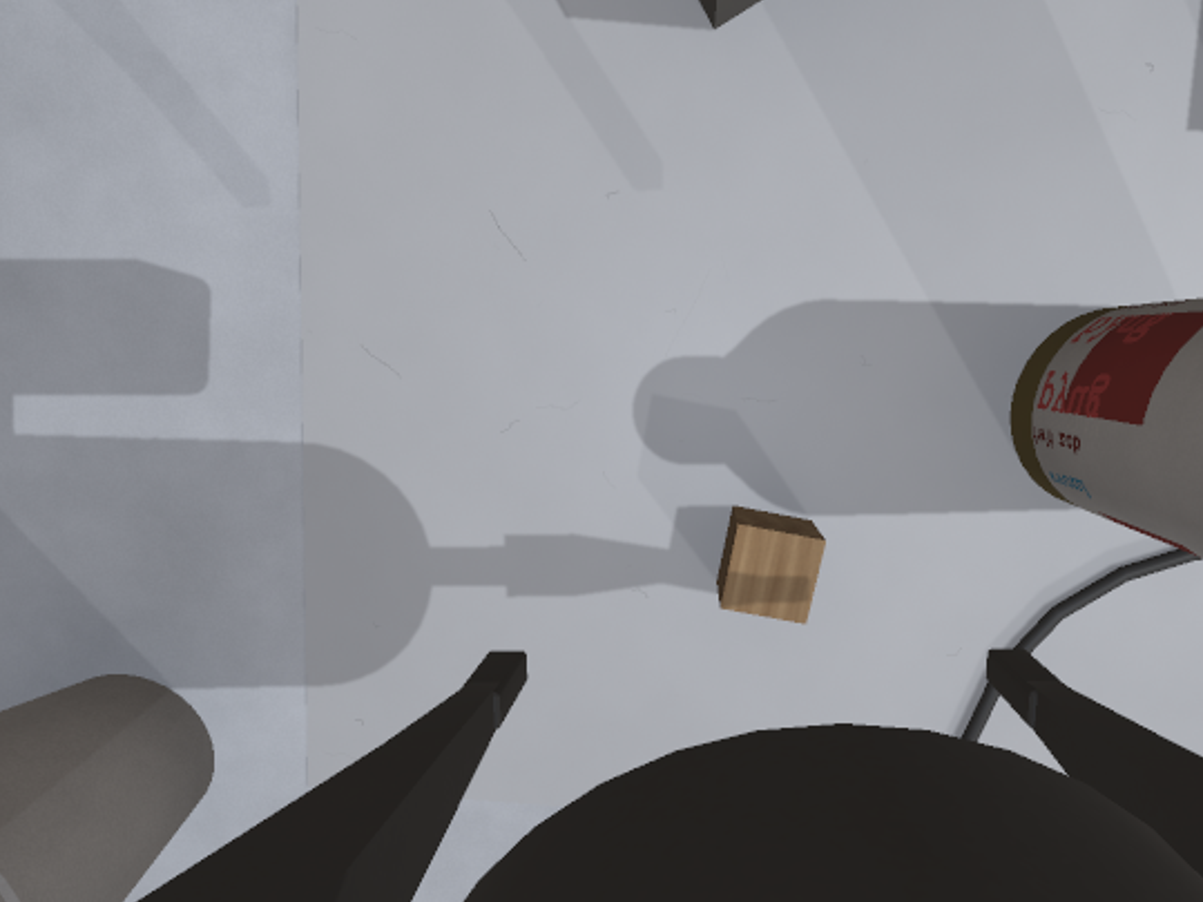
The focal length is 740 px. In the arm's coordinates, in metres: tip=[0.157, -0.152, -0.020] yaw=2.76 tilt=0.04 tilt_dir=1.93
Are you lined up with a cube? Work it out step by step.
Cube: at (768, 565)
Going straight down, the gripper lands at: (738, 587)
Offset right in the picture ~ 0.009 m
Offset up in the picture ~ 0.006 m
Picture right, in the arm's axes = (cos(yaw), sin(yaw)) = (cos(2.76), sin(2.76)) = (-0.928, 0.372)
Picture up, in the arm's axes = (-sin(yaw), cos(yaw)) = (-0.372, -0.928)
Move = offset right * picture right + offset up * picture up = 0.009 * (-0.928, 0.372) + 0.006 * (-0.372, -0.928) = (-0.011, -0.002) m
Target = tip + move = (0.157, -0.152) + (-0.011, -0.002) = (0.146, -0.154) m
Length of the move = sqrt((-0.011)**2 + (-0.002)**2) = 0.011 m
Lined up (within 0.02 m)? 0.011 < 0.02, so yes
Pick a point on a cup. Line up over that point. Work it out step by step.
Cup: at (72, 827)
Going straight down, the gripper lands at: (738, 587)
Offset right in the picture ~ -0.169 m
Offset up in the picture ~ -0.048 m
Picture right, in the arm's axes = (cos(yaw), sin(yaw)) = (cos(2.76), sin(2.76)) = (-0.928, 0.372)
Picture up, in the arm's axes = (-sin(yaw), cos(yaw)) = (-0.372, -0.928)
Move = offset right * picture right + offset up * picture up = -0.169 * (-0.928, 0.372) + (-0.048) * (-0.372, -0.928) = (0.175, -0.018) m
Target = tip + move = (0.157, -0.152) + (0.175, -0.018) = (0.332, -0.170) m
Length of the move = sqrt(0.175**2 + (-0.018)**2) = 0.176 m
Lined up already (within 0.02 m)? 0.176 >= 0.02, so no
